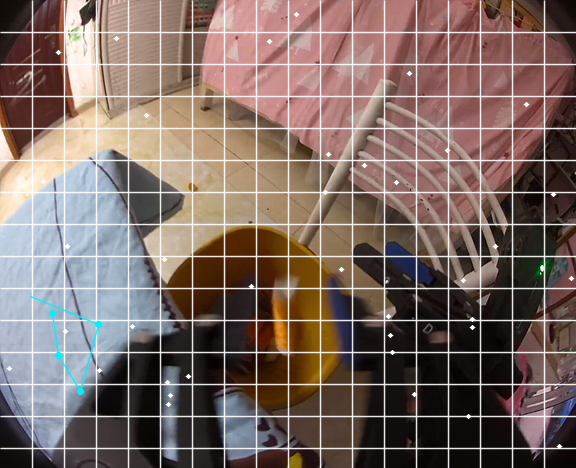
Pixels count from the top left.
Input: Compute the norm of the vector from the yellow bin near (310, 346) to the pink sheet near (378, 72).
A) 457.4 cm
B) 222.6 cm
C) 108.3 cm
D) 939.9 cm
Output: C
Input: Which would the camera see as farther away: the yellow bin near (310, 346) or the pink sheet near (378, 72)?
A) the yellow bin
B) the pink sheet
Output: B
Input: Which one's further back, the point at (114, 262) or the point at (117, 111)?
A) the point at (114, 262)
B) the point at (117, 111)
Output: B
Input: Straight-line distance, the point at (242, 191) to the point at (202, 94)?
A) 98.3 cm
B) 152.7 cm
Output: A
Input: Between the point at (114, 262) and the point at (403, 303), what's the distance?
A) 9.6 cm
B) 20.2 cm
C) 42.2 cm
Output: B
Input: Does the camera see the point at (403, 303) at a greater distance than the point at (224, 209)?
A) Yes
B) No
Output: B
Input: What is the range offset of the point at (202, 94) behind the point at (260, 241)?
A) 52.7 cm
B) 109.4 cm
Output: B
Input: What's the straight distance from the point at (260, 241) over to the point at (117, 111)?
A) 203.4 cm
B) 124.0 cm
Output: A
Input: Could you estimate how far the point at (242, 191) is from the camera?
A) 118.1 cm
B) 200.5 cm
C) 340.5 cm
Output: A
